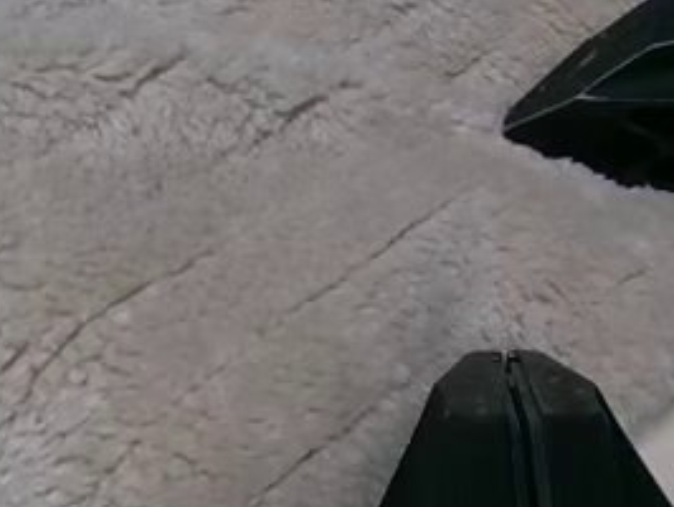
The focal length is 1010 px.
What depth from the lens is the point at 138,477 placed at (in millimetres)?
163

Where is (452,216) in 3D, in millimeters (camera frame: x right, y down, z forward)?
(22, -7, 185)

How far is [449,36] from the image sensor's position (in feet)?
0.677

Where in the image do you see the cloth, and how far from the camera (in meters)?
[183,234], 0.181 meters

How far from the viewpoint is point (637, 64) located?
0.547 feet

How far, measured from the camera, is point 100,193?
184mm

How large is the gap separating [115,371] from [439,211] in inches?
2.53

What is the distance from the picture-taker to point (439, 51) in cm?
20.4

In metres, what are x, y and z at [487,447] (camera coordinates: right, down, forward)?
(0.018, 0.023, 0.118)

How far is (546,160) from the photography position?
19.1 centimetres

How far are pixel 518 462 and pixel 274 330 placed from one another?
0.221ft

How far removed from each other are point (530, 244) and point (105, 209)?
7.8 centimetres

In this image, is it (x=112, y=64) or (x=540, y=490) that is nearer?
(x=540, y=490)

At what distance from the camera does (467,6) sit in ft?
0.689

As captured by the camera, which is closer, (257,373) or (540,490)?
(540,490)

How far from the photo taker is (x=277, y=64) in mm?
199

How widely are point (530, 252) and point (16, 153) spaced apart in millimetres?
96
